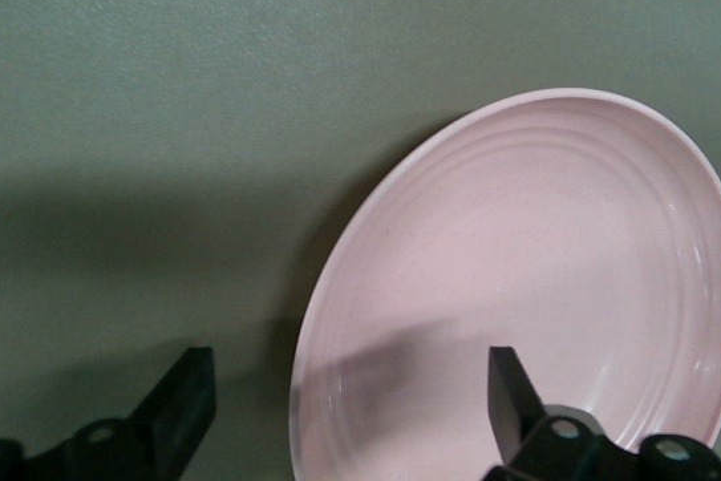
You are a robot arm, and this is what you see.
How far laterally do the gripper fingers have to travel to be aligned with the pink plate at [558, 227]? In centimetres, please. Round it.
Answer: 8 centimetres right
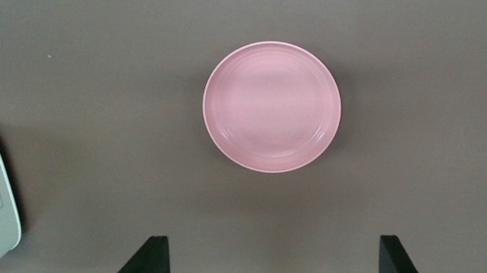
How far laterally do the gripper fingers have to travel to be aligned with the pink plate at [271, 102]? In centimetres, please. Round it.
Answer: 3 centimetres left
